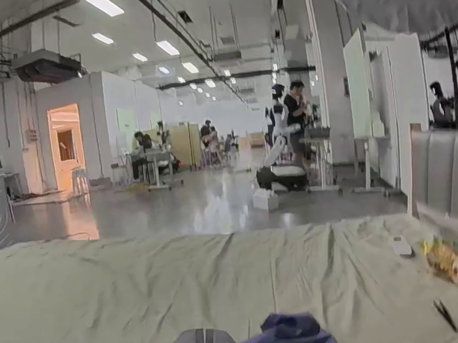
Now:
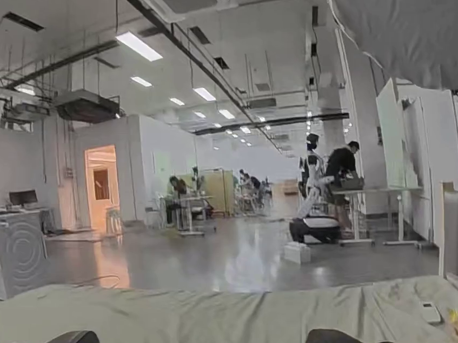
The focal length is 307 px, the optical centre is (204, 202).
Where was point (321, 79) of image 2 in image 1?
[287, 32]
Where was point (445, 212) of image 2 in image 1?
[413, 150]
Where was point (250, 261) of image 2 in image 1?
[218, 211]
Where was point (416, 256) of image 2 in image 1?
[383, 203]
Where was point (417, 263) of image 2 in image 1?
[385, 208]
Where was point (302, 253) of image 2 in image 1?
[270, 200]
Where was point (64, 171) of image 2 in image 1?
[27, 134]
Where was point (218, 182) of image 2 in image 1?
[183, 135]
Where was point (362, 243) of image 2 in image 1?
[329, 190]
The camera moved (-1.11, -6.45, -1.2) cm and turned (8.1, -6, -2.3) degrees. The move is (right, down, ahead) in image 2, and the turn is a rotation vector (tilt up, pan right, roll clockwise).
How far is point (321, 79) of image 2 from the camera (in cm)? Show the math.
In image 1: (287, 32)
Lens distortion: too large to triangulate
Estimated depth ≈ 703.0 cm
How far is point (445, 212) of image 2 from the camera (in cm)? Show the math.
In image 1: (413, 150)
Lens distortion: too large to triangulate
Estimated depth ≈ 96.3 cm
